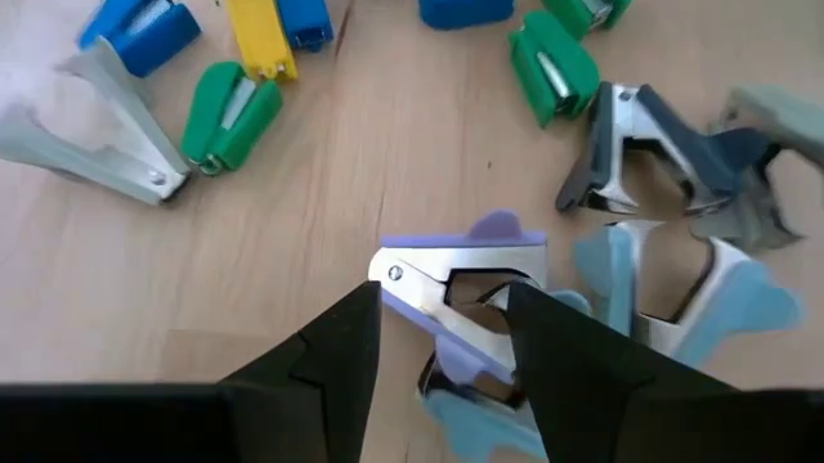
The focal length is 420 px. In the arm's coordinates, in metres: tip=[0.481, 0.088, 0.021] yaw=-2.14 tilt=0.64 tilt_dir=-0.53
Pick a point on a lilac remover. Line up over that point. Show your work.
Lilac remover: at (431, 259)
Going straight down, the gripper lands at: (448, 309)
Gap right in the picture ≈ -0.004 m
Gap up in the picture ≈ 0.016 m
Picture right, in the arm's axes = (cos(yaw), sin(yaw)) = (cos(-2.14), sin(-2.14)) = (-0.539, -0.842)
Picture up, in the arm's axes = (-sin(yaw), cos(yaw)) = (0.842, -0.539)
Move = gap right × picture right + gap up × picture up = -0.004 × (-0.539, -0.842) + 0.016 × (0.842, -0.539) = (0.016, -0.005) m
New position = tip + move = (0.481, 0.088) + (0.016, -0.005) = (0.497, 0.083) m
Distance to move = √(0.016² + (-0.005)²) = 0.017 m
Lined up before the move (within 0.02 m)? 0.017 < 0.02, so yes
